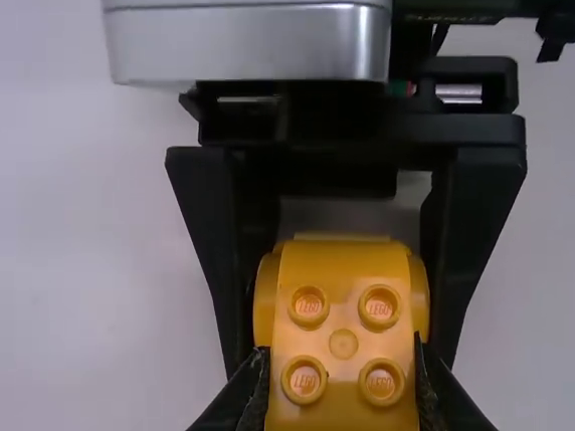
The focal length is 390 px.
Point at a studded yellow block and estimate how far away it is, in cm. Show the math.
Position in the image: (344, 369)
Opposite edges: (269, 349), (414, 349)
Size in pixels = 414 - 269 = 145 px
Actual size: about 3.3 cm
Distance from the camera = focal length * actual size / size in pixels = 390 * 3.3 / 145 = 8.9 cm
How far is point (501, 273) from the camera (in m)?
0.158
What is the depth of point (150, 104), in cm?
20.9
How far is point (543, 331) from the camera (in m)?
0.146
